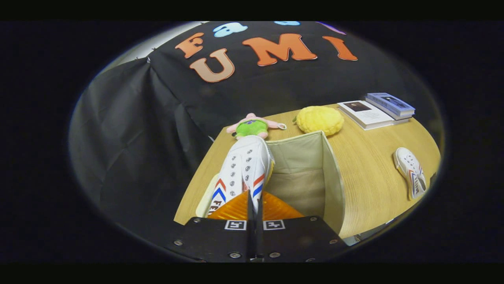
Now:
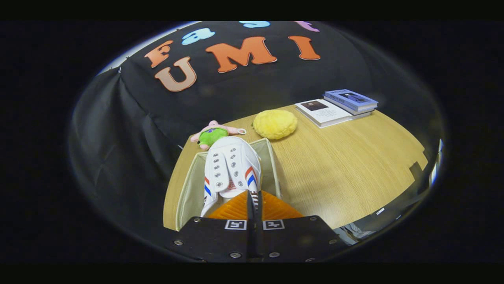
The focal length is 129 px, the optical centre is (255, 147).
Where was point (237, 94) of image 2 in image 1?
[277, 89]
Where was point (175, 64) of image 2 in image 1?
[211, 55]
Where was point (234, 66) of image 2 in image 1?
[274, 60]
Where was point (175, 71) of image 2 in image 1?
[211, 62]
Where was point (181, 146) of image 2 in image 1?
[212, 138]
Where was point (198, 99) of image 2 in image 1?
[236, 91]
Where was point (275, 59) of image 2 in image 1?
[315, 56]
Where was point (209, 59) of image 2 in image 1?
[247, 52]
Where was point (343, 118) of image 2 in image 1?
[386, 122]
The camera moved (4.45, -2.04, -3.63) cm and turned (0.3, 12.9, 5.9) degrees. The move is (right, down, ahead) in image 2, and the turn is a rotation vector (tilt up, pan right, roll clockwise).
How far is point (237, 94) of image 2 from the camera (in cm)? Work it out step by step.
Same point in image 1: (277, 89)
Lens distortion: too large to triangulate
Depth by eye ~ 72.7 cm
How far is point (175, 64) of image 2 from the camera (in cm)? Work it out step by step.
Same point in image 1: (211, 55)
Lens distortion: too large to triangulate
Depth by eye ~ 50.5 cm
